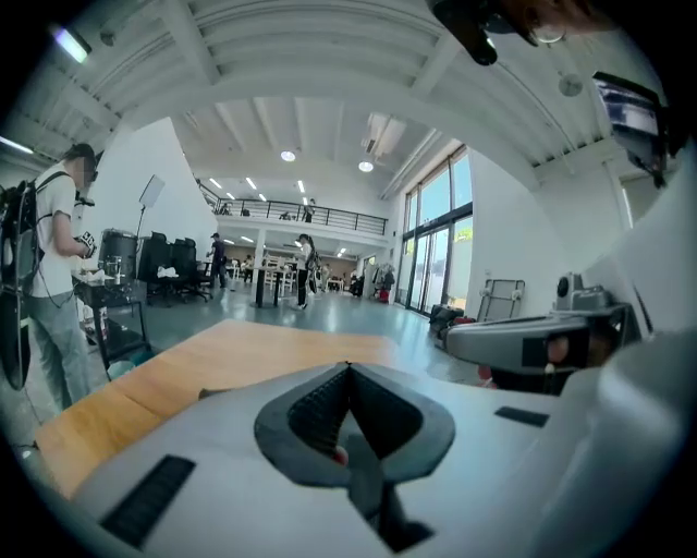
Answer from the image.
From where the picture was taken, the tabletop at (x=207, y=365) is about 1.4 ft away.
From where the picture was taken, the spot at (x=331, y=191) is about 18.1 ft away.
The 3D distance between the spot at (x=359, y=242) and the tabletop at (x=207, y=365) comes to 19.3 ft.
The distance between the lens and the spot at (x=200, y=215) is 10.5 ft.
Of the spot at (x=441, y=190) and the spot at (x=386, y=174), the lower depth value goes to the spot at (x=441, y=190).
